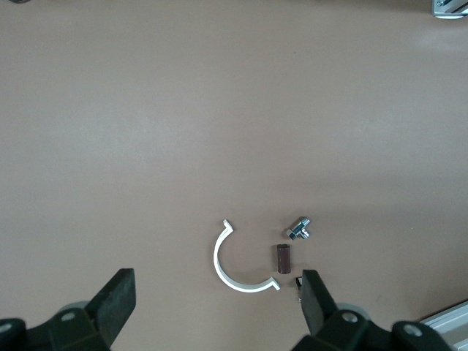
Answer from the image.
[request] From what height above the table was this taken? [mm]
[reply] It's 642mm up.
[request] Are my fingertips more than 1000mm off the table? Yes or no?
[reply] No.
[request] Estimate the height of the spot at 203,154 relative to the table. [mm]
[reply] Its height is 0mm.
